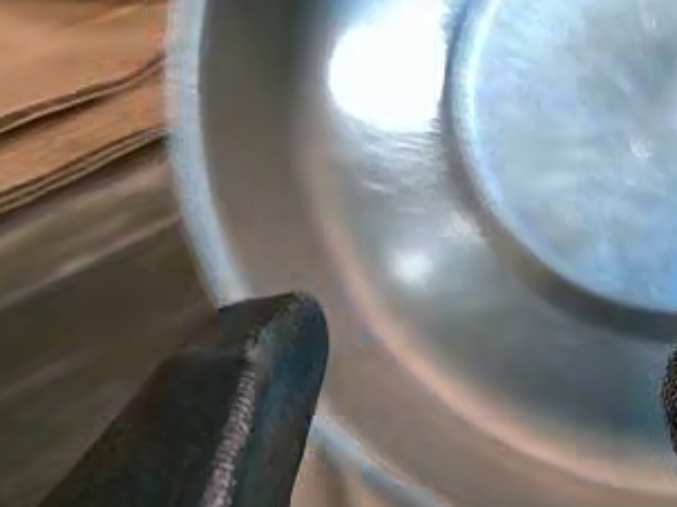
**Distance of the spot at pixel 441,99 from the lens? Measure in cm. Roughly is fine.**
17

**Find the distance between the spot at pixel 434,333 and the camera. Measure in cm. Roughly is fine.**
17

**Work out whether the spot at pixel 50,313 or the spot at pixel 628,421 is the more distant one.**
spot at pixel 50,313

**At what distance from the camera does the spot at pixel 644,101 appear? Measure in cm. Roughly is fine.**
16

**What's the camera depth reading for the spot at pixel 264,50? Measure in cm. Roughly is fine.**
17

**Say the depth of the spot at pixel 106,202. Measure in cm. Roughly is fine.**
23

